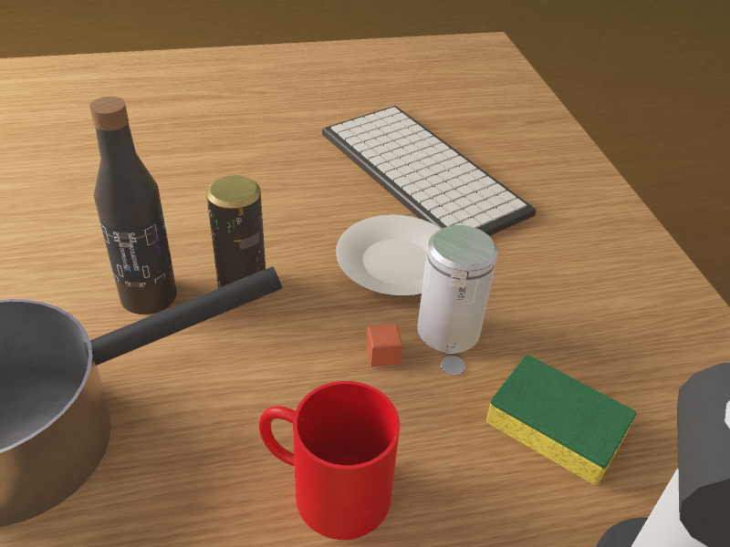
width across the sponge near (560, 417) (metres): 0.079
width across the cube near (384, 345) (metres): 0.034
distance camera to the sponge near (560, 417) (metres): 0.652
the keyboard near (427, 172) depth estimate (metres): 0.960
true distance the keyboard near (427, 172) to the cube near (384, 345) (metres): 0.326
